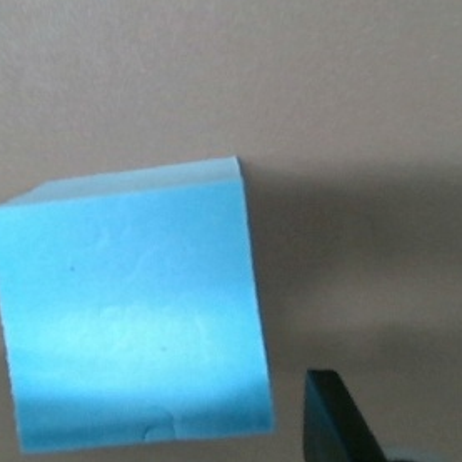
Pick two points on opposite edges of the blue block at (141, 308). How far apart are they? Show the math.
Physical span ≈ 5.4 cm
Endpoints: (4, 327), (253, 294)
Span in the image = √((253 - 4)² + (327 - 294)²) = 251 px
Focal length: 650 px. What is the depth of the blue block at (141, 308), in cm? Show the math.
Depth = focal length · physical span / span in the image = 650 · 5.4 / 251 = 14.0 cm
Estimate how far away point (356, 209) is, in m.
0.199
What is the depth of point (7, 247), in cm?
13.8
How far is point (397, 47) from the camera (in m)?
0.195
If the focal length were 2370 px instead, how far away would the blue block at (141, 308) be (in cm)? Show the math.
Depth = focal length · physical span / span in the image = 2370 · 5.4 / 251 = 51.0 cm
